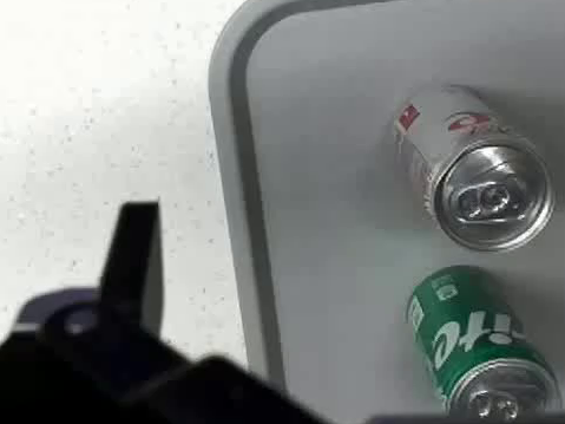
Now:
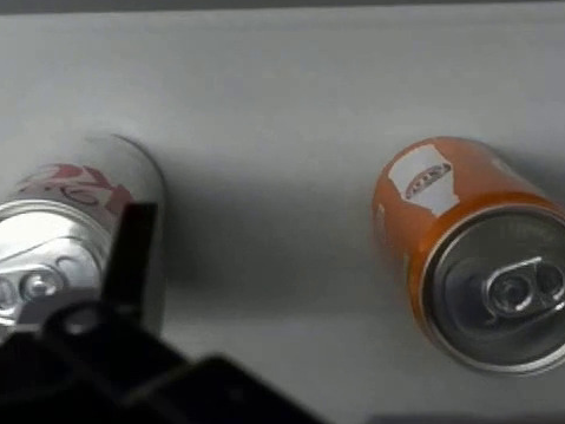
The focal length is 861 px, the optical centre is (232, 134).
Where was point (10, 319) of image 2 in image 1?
[474, 220]
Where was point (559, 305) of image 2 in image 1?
out of view
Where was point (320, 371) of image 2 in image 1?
out of view
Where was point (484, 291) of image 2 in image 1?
out of view
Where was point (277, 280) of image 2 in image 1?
out of view
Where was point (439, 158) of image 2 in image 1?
out of view
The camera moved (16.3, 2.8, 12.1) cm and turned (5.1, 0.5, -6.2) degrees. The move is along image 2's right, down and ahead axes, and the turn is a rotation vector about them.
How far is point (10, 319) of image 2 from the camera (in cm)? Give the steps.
In image 1: (474, 220)
Lens distortion: small
Corrected for the turn = (474, 220) rotated by (-5.1, -0.5, 6.2) degrees = (454, 324)
Shift in x = 454 - 10 = 444 px
Pixels from centre = 454 - 232 = 222 px
Depth = (focal length · move right - pixels from centre · move ahead) / shift = (861 · 16.3 - 222 · 12.1) / 444 = (14034.3 - 2686.2) / 444 = 11348.1 / 444 = 25.6 cm
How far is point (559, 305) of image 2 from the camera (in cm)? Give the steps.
In image 1: out of view, so can't triangulate
Depth ≈ 25.1 cm
